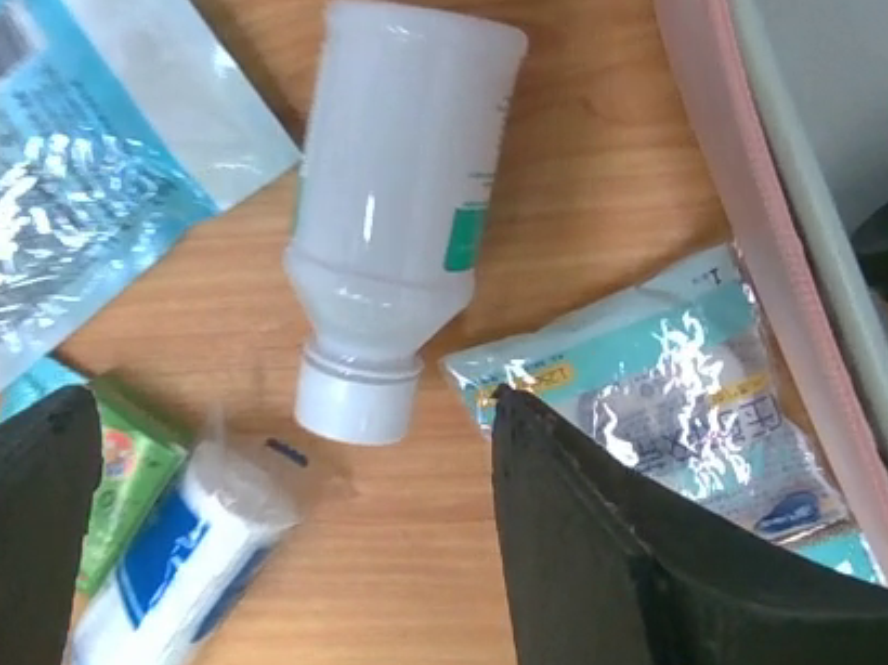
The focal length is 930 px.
width check, the white bottle vs 6 centimetres: is it wider
no
Tell me how far into the scene the white bottle sits, measured from the camera. [centimetres] Round it.
19 centimetres
how far apart the white bottle at x=416, y=66 and the mask packet at x=59, y=131
[centimetres] Round it.
10 centimetres
real length of the white bottle in centimetres? Round it.
10 centimetres
camera to the mask packet at x=59, y=131 distance pls
[centimetres] Round it.
25 centimetres
